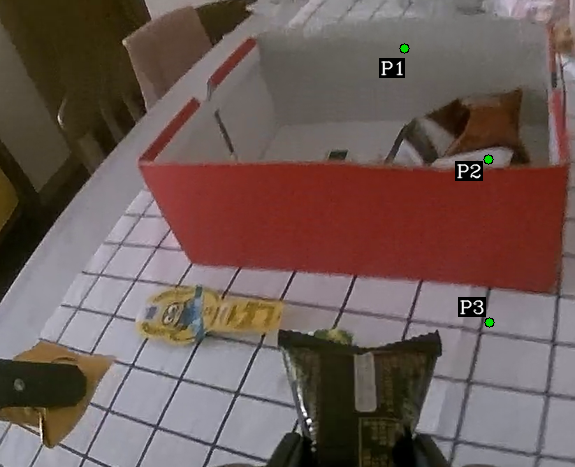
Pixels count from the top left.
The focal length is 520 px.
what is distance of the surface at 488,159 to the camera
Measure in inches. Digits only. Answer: 14
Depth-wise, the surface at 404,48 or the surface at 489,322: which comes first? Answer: surface at 489,322
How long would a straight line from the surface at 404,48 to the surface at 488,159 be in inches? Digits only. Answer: 6
